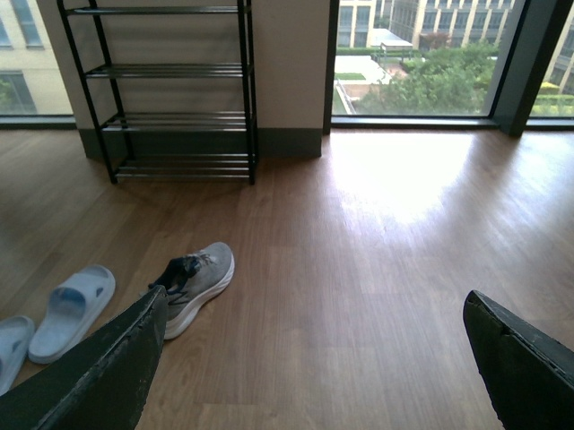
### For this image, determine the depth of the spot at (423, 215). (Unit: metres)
The camera is 1.038m from the spot at (423, 215).

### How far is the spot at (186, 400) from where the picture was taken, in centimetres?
Maybe 58.0cm.

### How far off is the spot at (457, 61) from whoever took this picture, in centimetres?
Around 153.0cm.

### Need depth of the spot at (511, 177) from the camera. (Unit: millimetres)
Depth: 1239mm.

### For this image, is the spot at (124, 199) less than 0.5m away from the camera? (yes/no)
No

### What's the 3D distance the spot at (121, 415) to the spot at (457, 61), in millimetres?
roughly 1799mm

